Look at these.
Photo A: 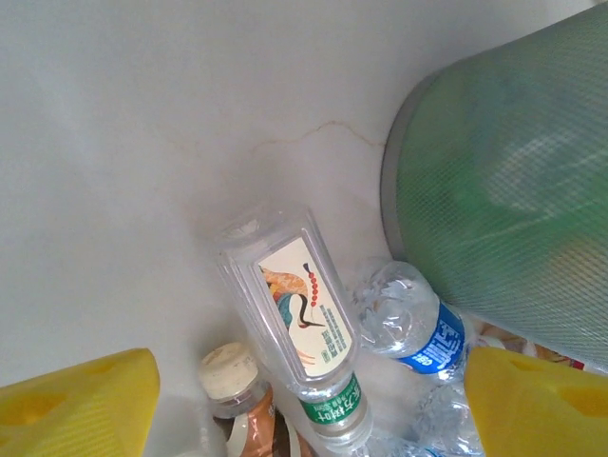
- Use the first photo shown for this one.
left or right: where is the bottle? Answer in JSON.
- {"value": "right"}
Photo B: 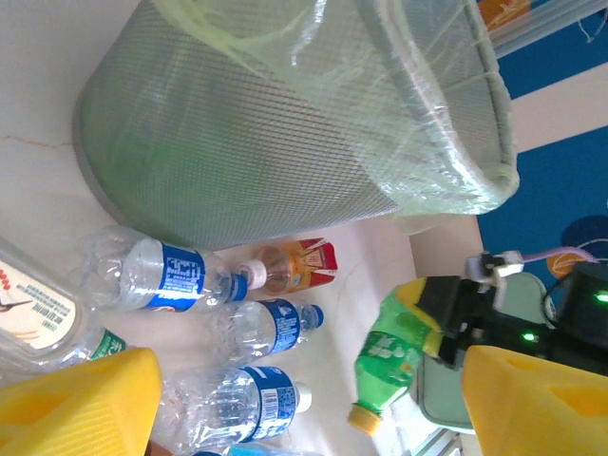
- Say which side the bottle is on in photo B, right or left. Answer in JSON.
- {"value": "left"}
